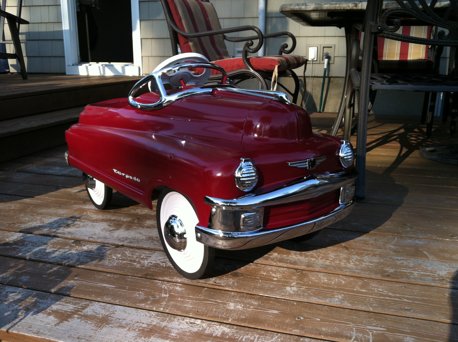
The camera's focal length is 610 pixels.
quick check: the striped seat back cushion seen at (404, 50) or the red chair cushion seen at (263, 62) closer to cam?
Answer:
red chair cushion
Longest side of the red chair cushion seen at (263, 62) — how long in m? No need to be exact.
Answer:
0.4
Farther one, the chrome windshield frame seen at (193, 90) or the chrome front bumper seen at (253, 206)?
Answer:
chrome windshield frame
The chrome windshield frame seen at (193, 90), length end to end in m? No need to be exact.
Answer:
0.5
